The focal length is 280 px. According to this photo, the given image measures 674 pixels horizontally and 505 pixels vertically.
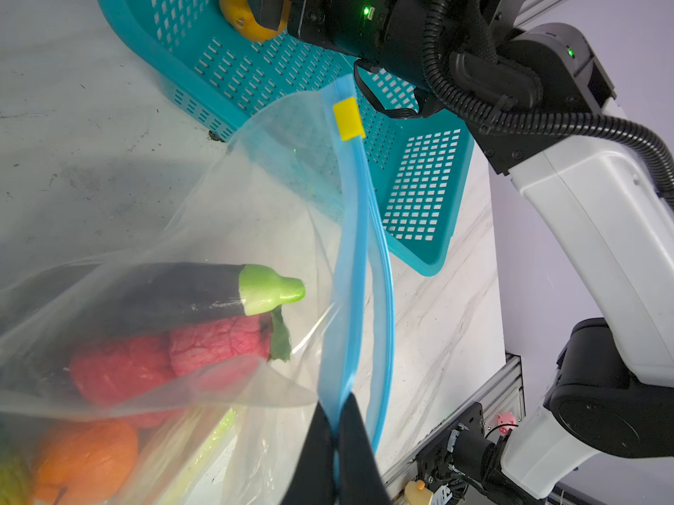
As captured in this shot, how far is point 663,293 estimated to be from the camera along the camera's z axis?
0.17m

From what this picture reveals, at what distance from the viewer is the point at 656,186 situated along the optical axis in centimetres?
15.4

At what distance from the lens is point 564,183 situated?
0.17 metres

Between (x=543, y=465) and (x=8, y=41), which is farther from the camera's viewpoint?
(x=543, y=465)

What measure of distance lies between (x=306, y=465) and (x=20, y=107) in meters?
0.29

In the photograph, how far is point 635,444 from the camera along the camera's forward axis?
0.20 metres

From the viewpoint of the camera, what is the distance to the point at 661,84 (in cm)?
46.9

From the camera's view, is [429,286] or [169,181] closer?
[169,181]

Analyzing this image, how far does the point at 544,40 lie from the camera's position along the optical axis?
149 millimetres

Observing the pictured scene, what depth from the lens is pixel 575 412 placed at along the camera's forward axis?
22.2 cm

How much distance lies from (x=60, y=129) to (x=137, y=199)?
0.214 ft

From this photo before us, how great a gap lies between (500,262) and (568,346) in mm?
489

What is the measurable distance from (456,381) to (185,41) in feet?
2.00

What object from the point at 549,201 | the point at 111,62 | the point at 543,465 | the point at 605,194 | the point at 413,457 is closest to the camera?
the point at 605,194

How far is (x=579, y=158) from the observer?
0.16 m

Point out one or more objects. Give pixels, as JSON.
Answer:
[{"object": "yellow slider", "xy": [348, 118]}, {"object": "eggplant", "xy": [186, 288]}, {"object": "light-blue zipper", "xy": [354, 245]}]

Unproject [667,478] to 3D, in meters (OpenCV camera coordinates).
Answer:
(0.634, 0.404, 0.549)

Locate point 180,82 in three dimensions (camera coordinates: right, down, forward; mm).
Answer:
(-94, -96, 171)
